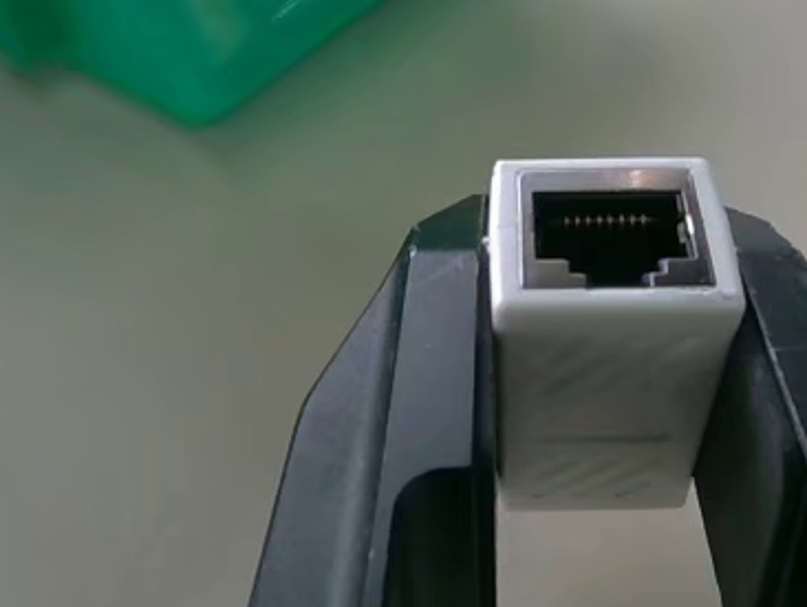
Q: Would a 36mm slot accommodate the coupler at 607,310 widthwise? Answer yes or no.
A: yes
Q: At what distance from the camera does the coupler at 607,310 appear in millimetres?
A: 68mm
